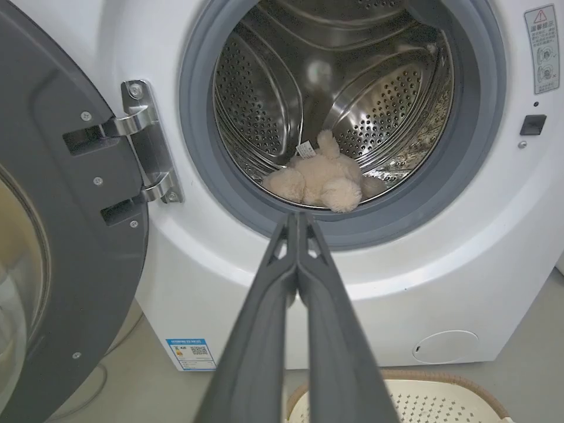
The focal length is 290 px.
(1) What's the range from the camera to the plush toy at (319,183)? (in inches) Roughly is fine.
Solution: ~19 inches
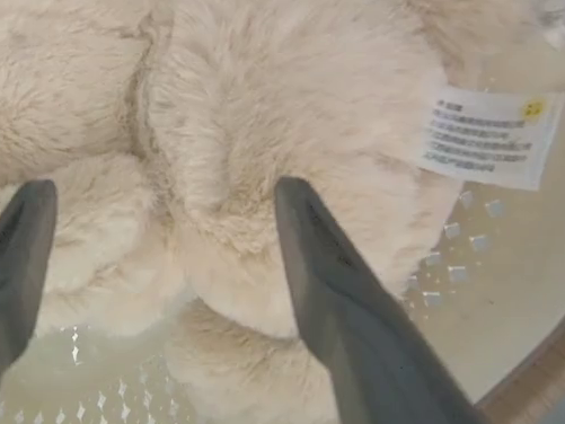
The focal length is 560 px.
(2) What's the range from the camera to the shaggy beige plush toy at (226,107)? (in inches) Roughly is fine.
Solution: ~6 inches
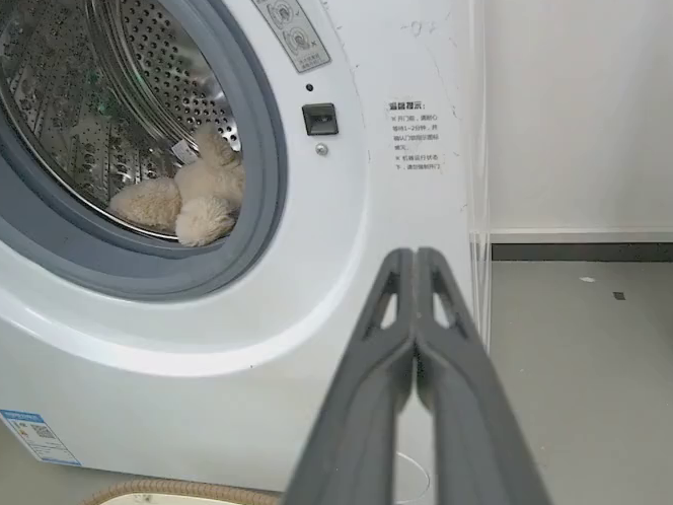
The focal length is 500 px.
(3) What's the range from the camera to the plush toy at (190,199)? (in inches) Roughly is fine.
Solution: ~23 inches
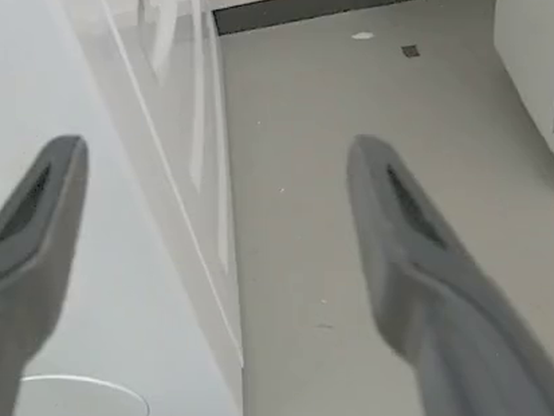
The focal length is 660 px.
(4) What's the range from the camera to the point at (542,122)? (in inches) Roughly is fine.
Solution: ~24 inches
